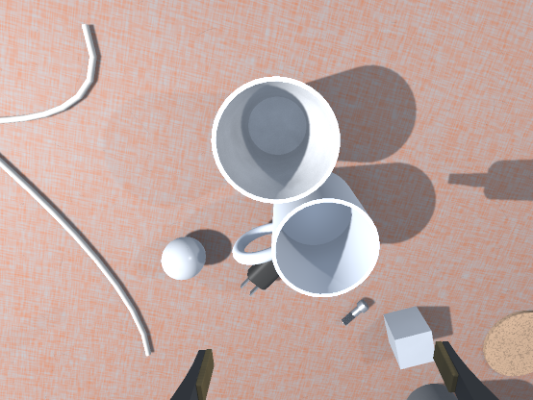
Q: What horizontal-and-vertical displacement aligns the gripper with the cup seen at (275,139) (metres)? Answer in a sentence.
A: Move the gripper 0.028m left and 0.034m up.
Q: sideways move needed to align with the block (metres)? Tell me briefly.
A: 0.104m right.
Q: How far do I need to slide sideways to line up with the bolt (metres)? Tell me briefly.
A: 0.054m right, roughly.
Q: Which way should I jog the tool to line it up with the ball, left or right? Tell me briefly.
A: Left, as far as I can tell.
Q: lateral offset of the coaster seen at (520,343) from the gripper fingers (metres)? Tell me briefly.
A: Around 0.254m right.
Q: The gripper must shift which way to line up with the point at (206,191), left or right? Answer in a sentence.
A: That's left.
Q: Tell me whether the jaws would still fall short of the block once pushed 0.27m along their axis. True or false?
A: False.
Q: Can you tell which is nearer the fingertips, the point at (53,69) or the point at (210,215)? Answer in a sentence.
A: The point at (210,215) is nearer.
